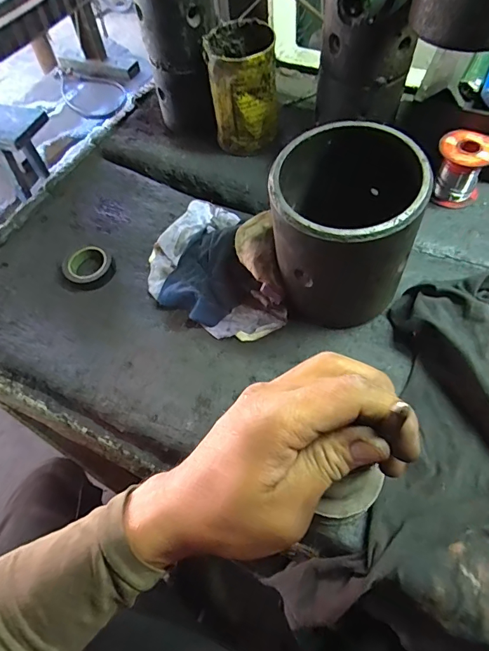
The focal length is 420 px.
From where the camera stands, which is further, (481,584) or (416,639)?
(416,639)

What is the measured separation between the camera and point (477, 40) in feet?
1.03

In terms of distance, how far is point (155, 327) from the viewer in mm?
401

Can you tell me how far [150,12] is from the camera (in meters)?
0.42

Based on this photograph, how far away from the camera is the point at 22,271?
1.453 feet

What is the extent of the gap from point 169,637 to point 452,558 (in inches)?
13.46

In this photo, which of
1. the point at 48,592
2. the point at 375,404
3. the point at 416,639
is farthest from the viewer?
the point at 416,639

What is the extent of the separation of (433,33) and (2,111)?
6.849 ft

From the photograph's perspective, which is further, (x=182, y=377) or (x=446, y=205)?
(x=446, y=205)

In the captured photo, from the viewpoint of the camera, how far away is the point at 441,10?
0.31 m

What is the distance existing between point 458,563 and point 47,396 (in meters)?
0.35

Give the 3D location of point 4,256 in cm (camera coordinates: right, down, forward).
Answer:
(-25.9, -7.4, 45.3)

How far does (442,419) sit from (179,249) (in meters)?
0.29

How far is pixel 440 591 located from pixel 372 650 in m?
0.45

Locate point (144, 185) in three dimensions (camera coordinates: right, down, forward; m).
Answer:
(-0.120, -0.168, 0.502)

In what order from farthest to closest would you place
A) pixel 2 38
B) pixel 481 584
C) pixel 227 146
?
pixel 2 38
pixel 227 146
pixel 481 584

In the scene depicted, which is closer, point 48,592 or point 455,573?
point 48,592

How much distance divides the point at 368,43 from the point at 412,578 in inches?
16.94

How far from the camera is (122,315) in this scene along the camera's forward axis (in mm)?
410

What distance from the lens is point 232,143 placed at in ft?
1.65

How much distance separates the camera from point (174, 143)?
53.9 cm

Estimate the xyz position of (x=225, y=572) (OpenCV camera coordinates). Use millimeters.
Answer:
(-45, 567, 965)

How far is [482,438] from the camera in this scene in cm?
31.8
